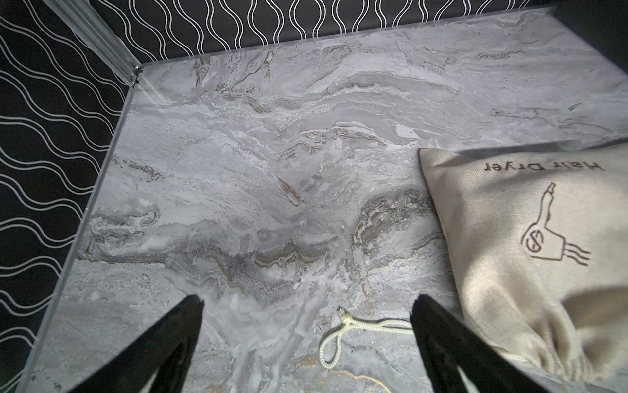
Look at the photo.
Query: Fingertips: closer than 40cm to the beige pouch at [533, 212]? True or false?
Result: True
